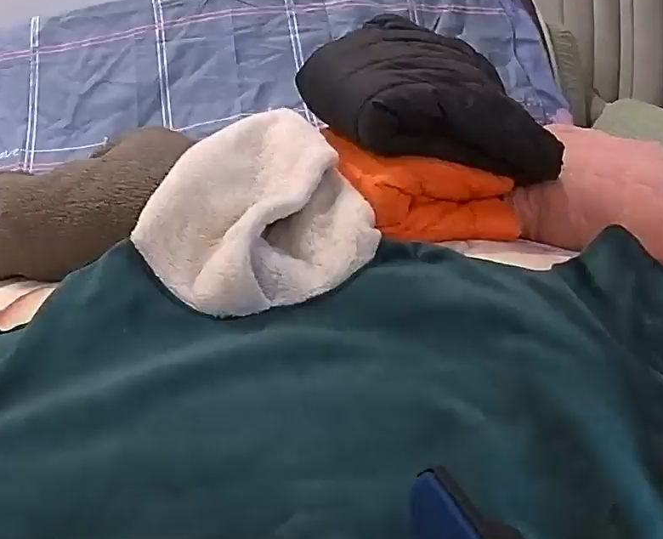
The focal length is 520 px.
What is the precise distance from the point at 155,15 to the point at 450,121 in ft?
2.84

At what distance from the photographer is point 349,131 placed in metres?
0.56

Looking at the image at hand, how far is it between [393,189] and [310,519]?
0.36m

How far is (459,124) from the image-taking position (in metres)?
0.51

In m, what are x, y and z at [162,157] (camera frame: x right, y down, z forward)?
(-0.162, -0.113, 0.483)

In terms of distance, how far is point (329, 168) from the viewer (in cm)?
48.4

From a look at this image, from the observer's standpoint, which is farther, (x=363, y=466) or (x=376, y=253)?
(x=376, y=253)

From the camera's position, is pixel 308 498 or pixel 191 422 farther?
pixel 191 422

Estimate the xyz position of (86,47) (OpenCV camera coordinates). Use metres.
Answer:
(-0.526, -0.528, 1.010)

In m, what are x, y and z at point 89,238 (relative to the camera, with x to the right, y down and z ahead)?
(-0.231, -0.033, 0.459)

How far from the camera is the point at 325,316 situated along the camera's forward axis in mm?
373

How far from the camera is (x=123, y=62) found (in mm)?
1024

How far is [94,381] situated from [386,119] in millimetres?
373

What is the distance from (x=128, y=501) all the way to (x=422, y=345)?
210 mm

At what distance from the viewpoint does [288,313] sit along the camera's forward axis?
378mm

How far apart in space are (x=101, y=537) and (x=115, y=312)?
0.20 m

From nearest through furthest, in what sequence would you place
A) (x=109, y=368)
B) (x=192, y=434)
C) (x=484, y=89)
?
(x=192, y=434)
(x=109, y=368)
(x=484, y=89)

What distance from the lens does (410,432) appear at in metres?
0.27

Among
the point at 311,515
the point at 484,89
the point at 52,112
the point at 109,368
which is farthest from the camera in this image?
the point at 52,112

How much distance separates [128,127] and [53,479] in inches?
36.33

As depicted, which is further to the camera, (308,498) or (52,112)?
(52,112)

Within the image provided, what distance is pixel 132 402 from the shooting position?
29.4 centimetres

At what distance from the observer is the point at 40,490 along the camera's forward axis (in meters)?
0.23
